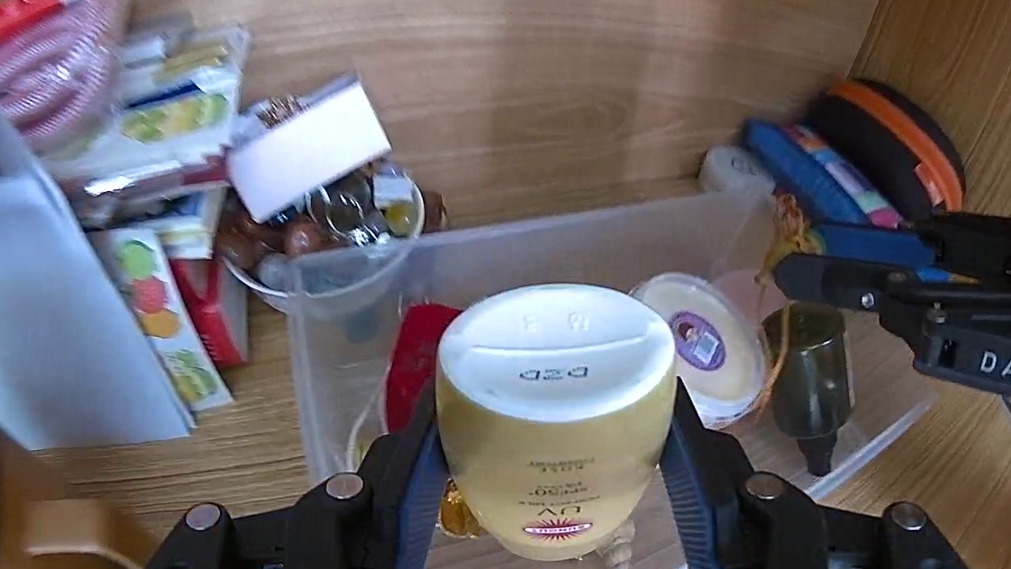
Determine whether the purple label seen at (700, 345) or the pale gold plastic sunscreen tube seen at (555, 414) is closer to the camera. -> The pale gold plastic sunscreen tube is closest.
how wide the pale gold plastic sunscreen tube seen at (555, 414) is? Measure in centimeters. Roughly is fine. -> I'd say 5 cm.
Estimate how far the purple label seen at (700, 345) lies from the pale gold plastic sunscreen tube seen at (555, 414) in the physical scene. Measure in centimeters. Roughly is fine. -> The distance is about 12 cm.
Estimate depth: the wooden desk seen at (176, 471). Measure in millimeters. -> Depth: 168 mm.
